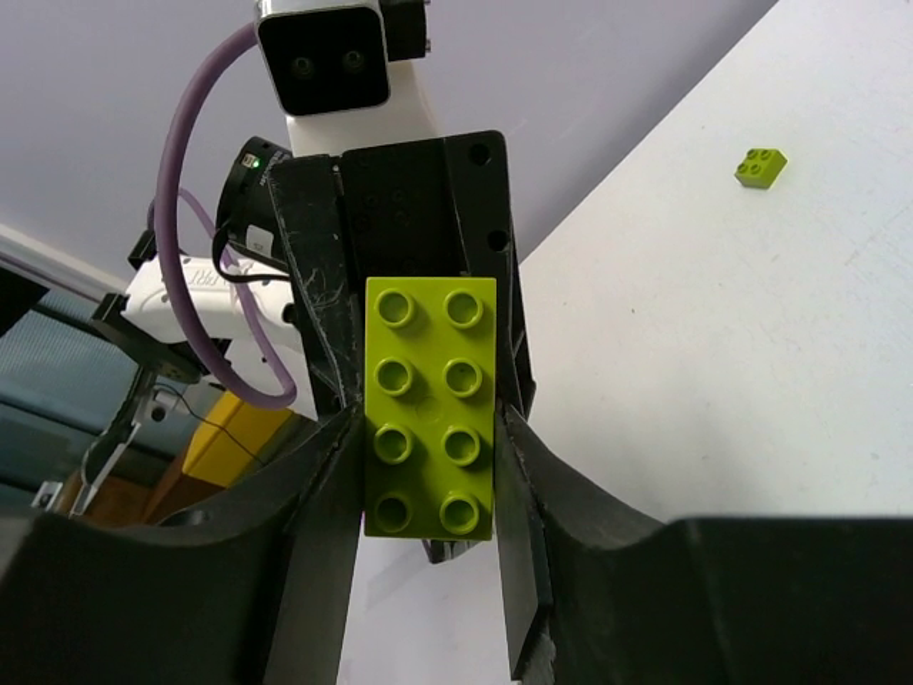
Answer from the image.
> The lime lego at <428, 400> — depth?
Roughly 14 centimeters.
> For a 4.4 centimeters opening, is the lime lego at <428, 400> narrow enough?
yes
